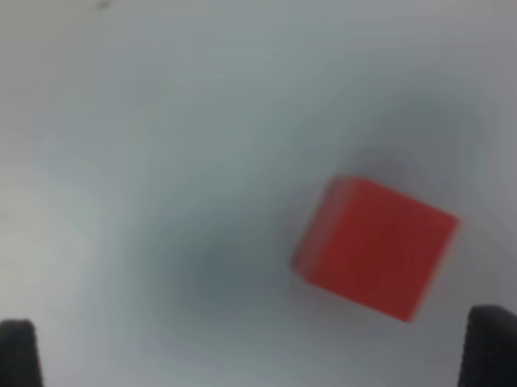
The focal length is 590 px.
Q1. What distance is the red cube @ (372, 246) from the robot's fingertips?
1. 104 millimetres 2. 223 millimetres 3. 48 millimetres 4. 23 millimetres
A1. 1

